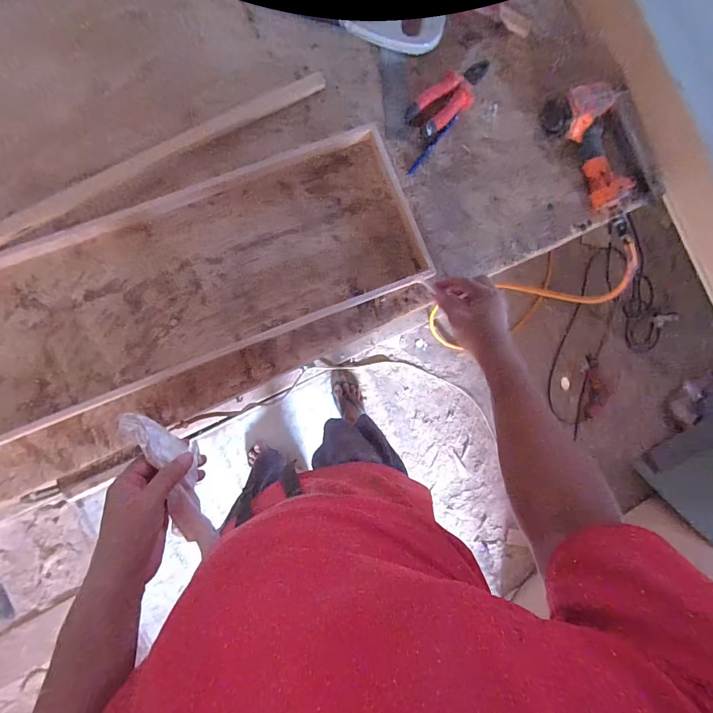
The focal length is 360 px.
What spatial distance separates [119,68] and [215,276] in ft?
1.028

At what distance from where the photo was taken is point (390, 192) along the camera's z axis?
564 millimetres

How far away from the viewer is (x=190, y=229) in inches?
20.80

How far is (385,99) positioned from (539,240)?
343mm

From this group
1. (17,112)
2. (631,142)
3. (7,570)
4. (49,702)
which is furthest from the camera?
(7,570)

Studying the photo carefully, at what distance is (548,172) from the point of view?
23.74 inches

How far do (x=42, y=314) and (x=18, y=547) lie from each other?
111.9cm

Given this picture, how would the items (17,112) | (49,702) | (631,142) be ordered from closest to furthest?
(49,702) → (17,112) → (631,142)

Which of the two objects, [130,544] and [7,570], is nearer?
[130,544]

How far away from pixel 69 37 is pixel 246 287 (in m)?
0.403

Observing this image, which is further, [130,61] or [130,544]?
[130,61]

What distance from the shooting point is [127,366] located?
515 millimetres

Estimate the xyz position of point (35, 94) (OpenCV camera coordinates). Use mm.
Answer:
(-430, -351, 490)

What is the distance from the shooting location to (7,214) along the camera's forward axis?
48.7cm

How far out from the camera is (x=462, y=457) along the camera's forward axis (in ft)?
4.585

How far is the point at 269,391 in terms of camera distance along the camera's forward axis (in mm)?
1275

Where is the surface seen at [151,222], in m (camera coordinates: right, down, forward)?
(-0.292, -0.191, 0.520)

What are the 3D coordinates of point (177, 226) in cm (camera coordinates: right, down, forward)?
(-25.8, -18.8, 52.5)

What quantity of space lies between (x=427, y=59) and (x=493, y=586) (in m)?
1.583

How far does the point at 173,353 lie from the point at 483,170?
0.564 m

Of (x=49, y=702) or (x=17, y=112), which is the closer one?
(x=49, y=702)

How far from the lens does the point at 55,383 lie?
1.635ft

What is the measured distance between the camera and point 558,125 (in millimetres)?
591
